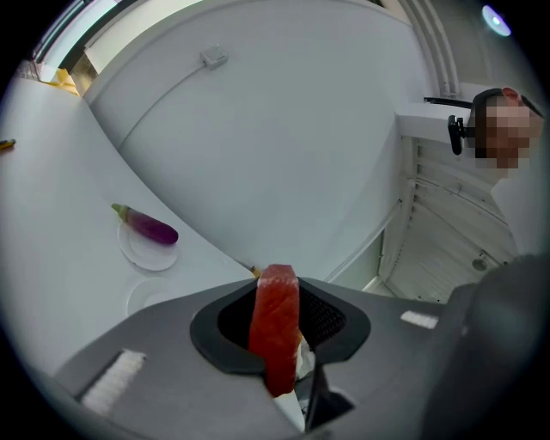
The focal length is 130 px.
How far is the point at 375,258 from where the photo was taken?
2.399m

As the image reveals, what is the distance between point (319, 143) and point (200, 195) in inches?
24.88

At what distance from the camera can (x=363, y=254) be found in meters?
1.848

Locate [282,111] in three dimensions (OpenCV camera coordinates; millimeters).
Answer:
(17, -470, 475)

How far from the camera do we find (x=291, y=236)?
2.726ft

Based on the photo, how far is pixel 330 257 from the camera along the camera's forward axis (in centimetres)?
119.2

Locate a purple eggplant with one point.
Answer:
[148,227]

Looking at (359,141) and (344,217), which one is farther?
(344,217)

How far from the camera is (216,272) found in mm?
380

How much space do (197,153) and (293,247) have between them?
780 millimetres

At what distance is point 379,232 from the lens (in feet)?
4.657

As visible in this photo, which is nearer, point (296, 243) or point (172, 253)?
point (172, 253)

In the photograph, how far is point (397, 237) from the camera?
1.885 meters

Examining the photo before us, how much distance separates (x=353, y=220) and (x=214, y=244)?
110.3cm

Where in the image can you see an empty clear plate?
(148, 297)

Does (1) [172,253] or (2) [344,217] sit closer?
(1) [172,253]

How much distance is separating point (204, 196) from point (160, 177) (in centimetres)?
20.2

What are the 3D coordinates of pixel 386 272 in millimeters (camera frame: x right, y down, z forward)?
(3345, 1706, 3156)

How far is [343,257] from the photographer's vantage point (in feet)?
4.391
